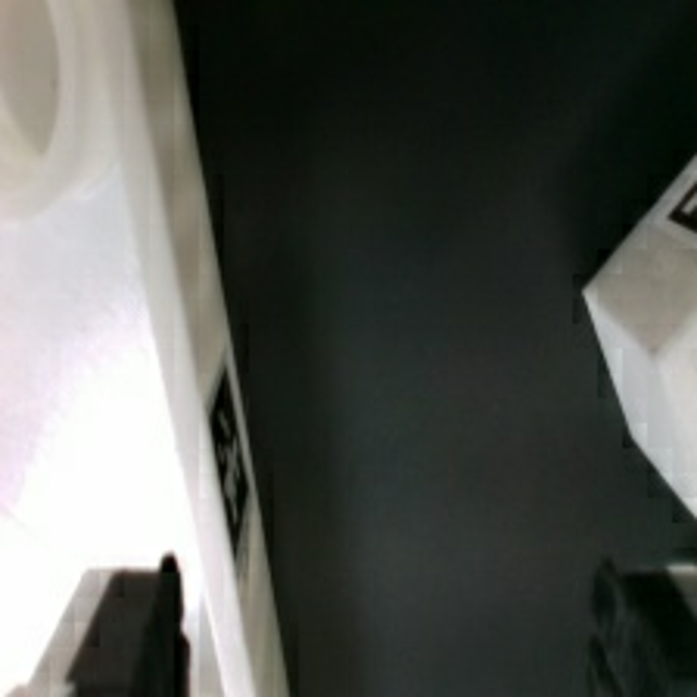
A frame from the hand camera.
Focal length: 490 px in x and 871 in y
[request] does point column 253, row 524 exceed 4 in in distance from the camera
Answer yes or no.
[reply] Yes.
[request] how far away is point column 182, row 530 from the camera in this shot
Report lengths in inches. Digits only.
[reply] 5.3
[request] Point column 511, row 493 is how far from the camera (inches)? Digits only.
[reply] 5.5
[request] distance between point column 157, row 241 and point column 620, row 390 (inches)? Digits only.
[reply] 4.6
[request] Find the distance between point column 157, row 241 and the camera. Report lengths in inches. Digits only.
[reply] 3.6
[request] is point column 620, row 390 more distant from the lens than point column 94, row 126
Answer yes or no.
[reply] Yes.
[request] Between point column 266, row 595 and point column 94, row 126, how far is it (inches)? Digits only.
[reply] 3.0
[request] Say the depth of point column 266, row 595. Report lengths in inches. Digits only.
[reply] 5.2
